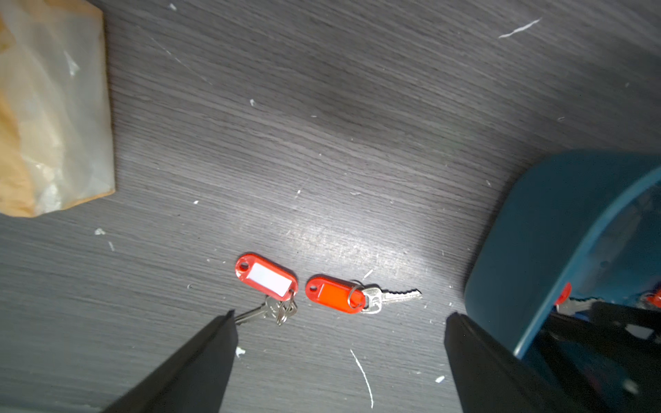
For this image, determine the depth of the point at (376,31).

12.8 centimeters

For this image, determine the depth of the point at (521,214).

13.5 centimeters

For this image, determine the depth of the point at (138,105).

13.3 centimeters

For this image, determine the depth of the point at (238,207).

15.5 centimeters

